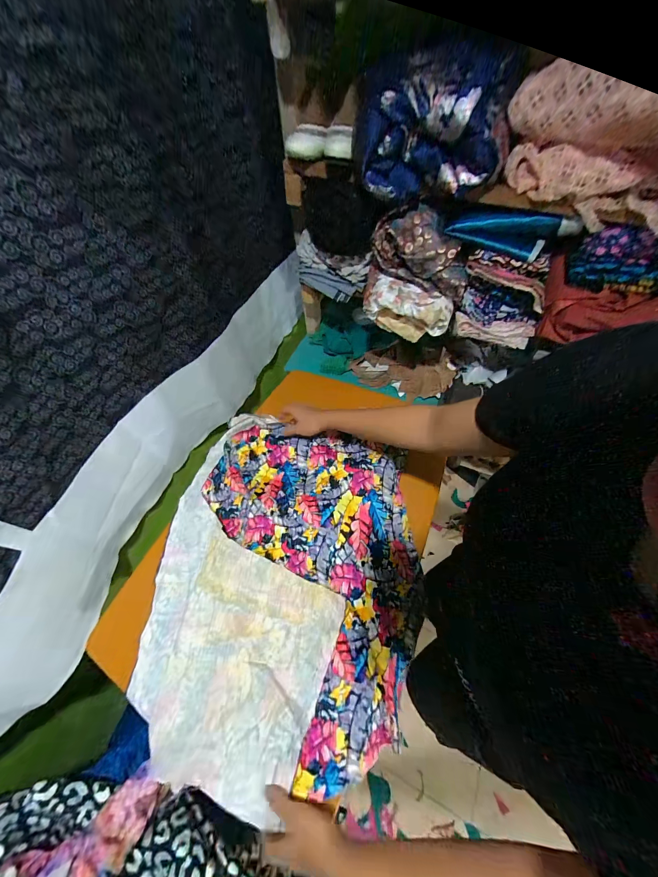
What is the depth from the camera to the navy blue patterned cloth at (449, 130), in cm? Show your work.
Opposite edges: (354, 129), (509, 129)
Real span across the view ~ 26.2 cm
Span in pixels = 509 - 354 = 155 px
Focal length ~ 300 px
Distance from the camera = focal length * real span / span in pixels = 300 * 26.2 / 155 = 50.7 cm
